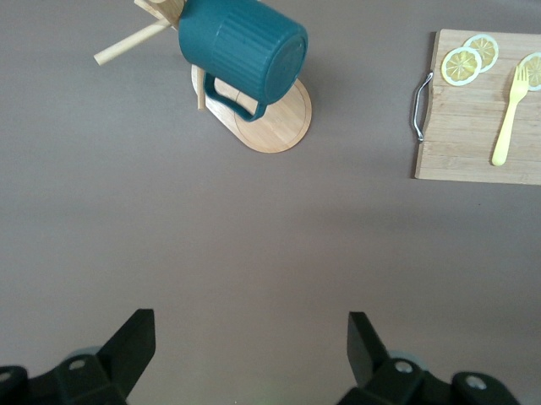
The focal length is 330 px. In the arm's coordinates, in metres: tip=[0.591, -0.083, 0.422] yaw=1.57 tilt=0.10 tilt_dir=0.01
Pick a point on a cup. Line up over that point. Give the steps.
Cup: pixel (245, 44)
Where the gripper would land: (267, 196)
Error right in the image: about -0.009 m
Error up in the image: about 0.176 m
Image right, in the arm's axes = (cos(yaw), sin(yaw)) = (cos(1.57), sin(1.57)) = (0.001, 1.000)
Image up, in the arm's axes = (-sin(yaw), cos(yaw)) = (-1.000, 0.001)
Move = error right * image right + error up * image up = -0.009 * (0.001, 1.000) + 0.176 * (-1.000, 0.001) = (-0.176, -0.009) m
Goal = tip + move = (0.591, -0.083) + (-0.176, -0.009) = (0.415, -0.092) m
Length of the move = sqrt((-0.176)^2 + (-0.009)^2) = 0.176 m
Lined up before moving (within 0.02 m)? 0.176 >= 0.02, so no
